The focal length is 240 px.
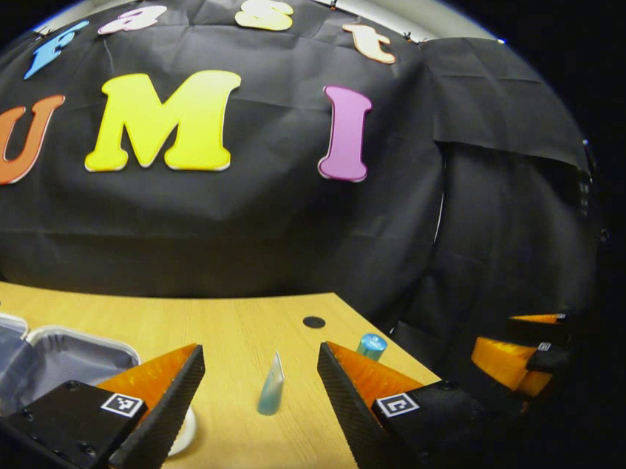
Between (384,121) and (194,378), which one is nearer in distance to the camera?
(194,378)

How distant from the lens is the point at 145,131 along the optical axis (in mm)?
357

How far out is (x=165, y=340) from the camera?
316 millimetres

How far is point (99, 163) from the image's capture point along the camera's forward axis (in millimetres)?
318

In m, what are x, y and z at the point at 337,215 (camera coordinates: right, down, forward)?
(0.064, -0.056, 0.600)

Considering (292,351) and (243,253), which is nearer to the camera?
(292,351)

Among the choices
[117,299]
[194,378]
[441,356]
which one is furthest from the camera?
[441,356]

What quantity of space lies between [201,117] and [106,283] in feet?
1.576

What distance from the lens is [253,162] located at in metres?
0.480

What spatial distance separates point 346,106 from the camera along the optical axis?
0.543 m

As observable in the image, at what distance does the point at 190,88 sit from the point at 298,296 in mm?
649

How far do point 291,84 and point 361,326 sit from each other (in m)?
0.690

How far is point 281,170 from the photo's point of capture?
510 mm

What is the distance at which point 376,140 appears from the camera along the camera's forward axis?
23.72 inches

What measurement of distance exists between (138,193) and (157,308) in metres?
0.289

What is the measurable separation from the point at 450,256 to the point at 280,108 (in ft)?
2.226

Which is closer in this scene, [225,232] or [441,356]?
[225,232]

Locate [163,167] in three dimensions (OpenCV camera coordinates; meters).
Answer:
(-0.297, -0.165, 0.393)

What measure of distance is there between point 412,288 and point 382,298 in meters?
0.130

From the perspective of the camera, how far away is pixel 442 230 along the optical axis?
2.299ft

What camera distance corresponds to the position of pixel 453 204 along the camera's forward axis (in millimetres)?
665

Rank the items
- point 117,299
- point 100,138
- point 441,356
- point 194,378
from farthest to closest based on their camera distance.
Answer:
point 441,356 > point 117,299 > point 100,138 > point 194,378

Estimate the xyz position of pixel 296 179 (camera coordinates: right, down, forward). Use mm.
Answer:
(-34, -146, 530)
